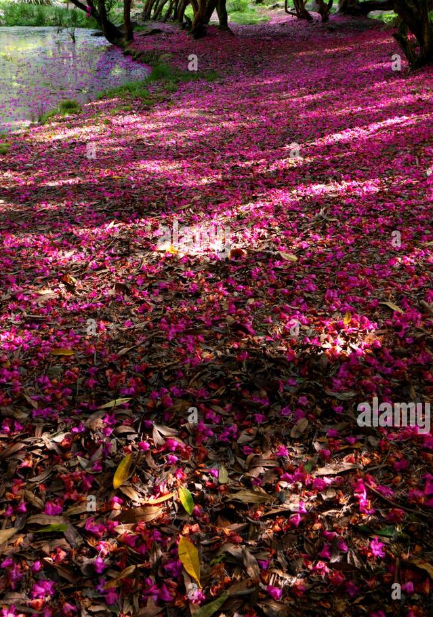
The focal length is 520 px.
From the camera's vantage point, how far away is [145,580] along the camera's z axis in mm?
2624

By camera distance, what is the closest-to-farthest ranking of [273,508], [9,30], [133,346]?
[273,508] → [133,346] → [9,30]

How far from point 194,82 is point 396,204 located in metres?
10.6

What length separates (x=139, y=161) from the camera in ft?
28.4

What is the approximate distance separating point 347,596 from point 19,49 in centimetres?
2298

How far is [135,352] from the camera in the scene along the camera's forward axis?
417cm

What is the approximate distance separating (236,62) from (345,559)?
56.5 feet

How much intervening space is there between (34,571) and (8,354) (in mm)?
1934

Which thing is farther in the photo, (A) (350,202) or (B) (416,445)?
(A) (350,202)

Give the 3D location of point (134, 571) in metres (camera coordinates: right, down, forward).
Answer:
(-0.41, 1.29, 2.66)

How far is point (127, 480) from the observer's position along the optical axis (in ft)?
10.3

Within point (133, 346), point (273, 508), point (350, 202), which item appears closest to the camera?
point (273, 508)

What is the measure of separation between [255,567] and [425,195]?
4.90 metres

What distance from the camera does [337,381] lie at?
12.3 feet

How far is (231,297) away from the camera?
4.76 meters

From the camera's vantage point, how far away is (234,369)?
3927mm

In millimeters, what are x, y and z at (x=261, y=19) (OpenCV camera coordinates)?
(2586, -16711, 29044)

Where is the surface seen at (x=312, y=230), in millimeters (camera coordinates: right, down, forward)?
(1055, -870, 5770)

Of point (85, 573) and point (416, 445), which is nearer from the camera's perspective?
point (85, 573)

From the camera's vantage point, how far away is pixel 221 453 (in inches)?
131

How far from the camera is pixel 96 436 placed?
11.2ft

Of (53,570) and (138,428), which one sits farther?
(138,428)

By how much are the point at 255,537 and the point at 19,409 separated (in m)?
1.83
